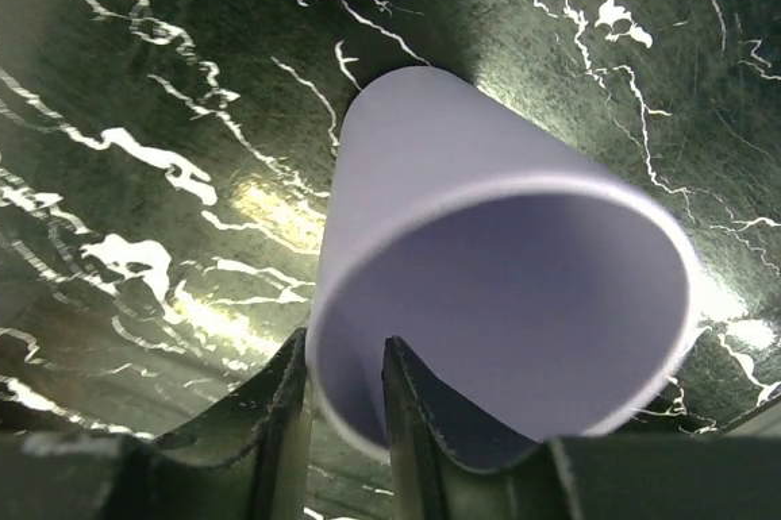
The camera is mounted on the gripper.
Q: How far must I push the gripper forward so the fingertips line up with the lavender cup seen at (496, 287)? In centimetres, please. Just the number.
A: 3.2
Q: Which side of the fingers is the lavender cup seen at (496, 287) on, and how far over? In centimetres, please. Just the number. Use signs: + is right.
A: 5.0
